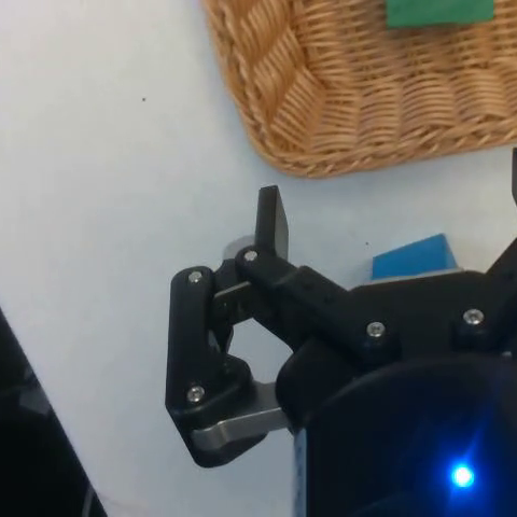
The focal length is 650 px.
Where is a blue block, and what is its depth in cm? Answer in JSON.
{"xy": [429, 255], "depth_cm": 40.1}
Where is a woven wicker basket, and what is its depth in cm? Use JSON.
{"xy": [338, 92], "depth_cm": 38.0}
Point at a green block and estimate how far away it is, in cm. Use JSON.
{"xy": [403, 18], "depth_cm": 30.7}
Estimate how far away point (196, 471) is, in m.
0.560
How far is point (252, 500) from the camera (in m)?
0.563
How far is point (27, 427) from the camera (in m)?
1.449
